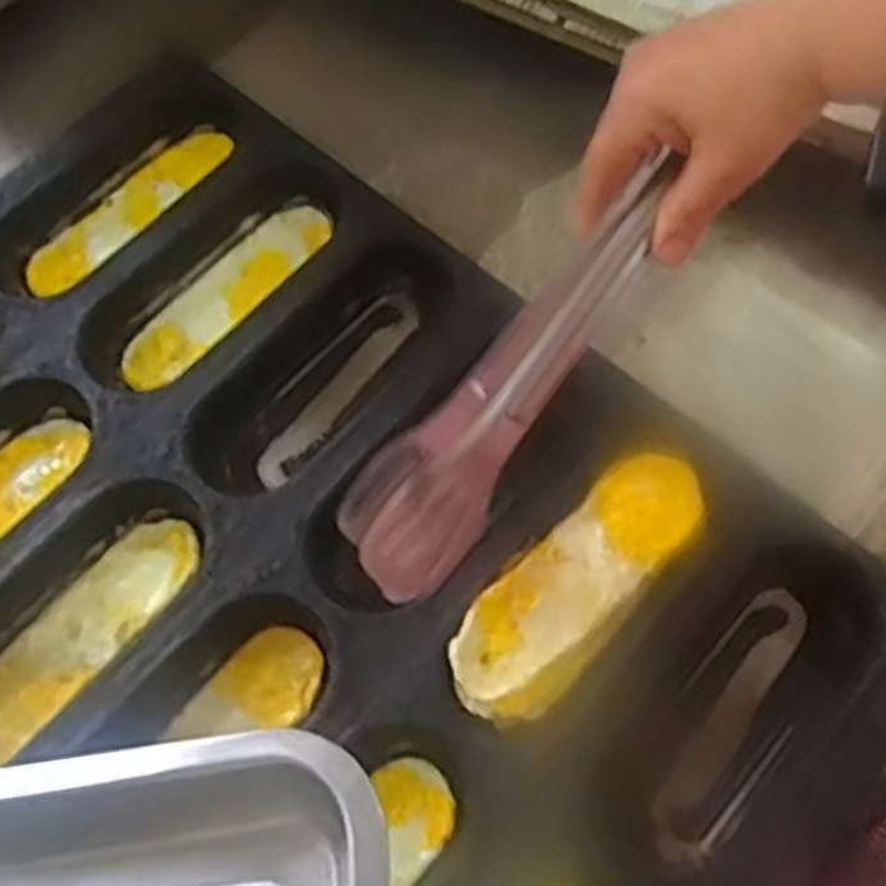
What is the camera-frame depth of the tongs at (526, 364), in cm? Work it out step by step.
Opposite edges: (677, 160), (339, 532)
Real span across the line of sight ≈ 22.9 cm
Apparent span = √((677 − 339)² + (532 − 160)²) = 503 px
Focal length ≈ 970 px
Depth = focal length × real span ÷ apparent span = 970 × 22.9 ÷ 503 = 44.2 cm
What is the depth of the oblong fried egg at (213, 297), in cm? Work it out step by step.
Opposite edges: (125, 382), (321, 209)
Real span across the line of sight ≈ 16.3 cm
Apparent span = √((321 − 125)² + (382 − 209)²) = 261 px
Depth = focal length × real span ÷ apparent span = 970 × 16.3 ÷ 261 = 60.6 cm
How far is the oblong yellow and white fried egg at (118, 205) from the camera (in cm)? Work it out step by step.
Opposite edges: (28, 291), (220, 132)
Real span across the line of sight ≈ 16.3 cm
Apparent span = √((220 − 28)² + (291 − 132)²) = 249 px
Depth = focal length × real span ÷ apparent span = 970 × 16.3 ÷ 249 = 63.5 cm
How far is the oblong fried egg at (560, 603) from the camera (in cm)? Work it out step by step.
Opposite edges: (677, 457), (467, 712)
Real span across the line of sight ≈ 17.1 cm
Apparent span = √((677 − 467)² + (712 − 457)²) = 330 px
Depth = focal length × real span ÷ apparent span = 970 × 17.1 ÷ 330 = 50.3 cm
